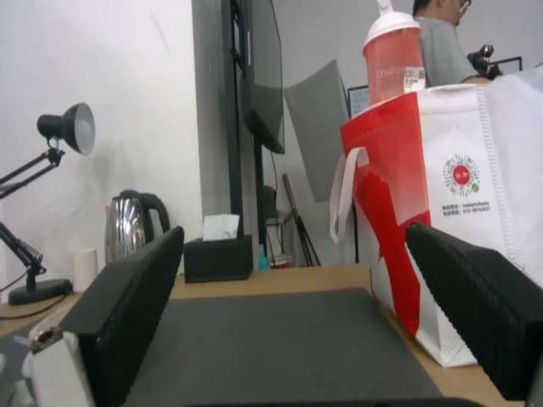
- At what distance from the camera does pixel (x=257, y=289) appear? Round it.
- 75 centimeters
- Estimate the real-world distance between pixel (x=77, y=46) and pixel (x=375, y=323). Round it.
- 122 centimeters
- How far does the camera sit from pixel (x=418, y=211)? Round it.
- 38 centimeters
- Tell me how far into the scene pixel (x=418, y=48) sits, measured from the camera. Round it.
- 43 centimeters
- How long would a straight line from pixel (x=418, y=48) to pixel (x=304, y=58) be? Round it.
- 277 centimeters
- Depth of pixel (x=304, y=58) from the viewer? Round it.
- 300 centimeters
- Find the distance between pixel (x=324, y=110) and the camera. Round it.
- 174 centimeters
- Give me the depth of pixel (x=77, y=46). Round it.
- 102 centimeters
